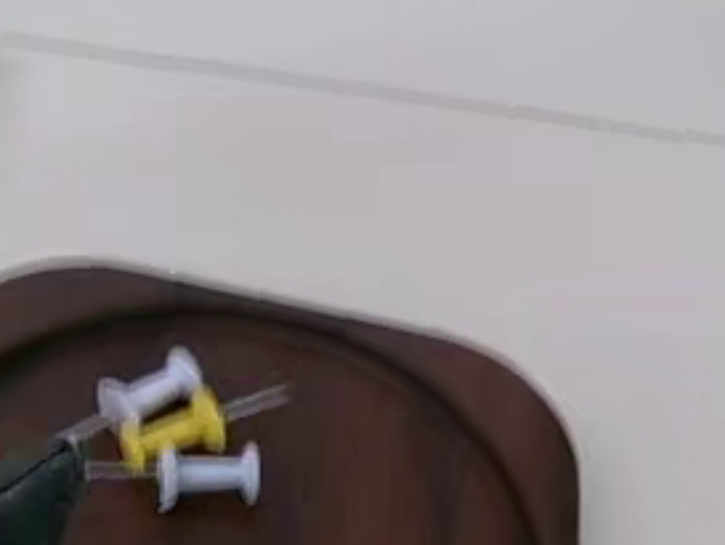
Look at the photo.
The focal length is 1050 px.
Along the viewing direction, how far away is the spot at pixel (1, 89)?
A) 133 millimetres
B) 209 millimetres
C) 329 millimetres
B)
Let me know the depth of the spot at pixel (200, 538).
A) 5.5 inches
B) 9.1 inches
A)
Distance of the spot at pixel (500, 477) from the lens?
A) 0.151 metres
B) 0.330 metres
A)
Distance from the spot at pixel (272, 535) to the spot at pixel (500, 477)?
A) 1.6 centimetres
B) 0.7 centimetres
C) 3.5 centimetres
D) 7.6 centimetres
C)
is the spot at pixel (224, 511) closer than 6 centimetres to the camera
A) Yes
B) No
B)
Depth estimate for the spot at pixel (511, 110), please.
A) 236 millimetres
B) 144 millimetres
A)
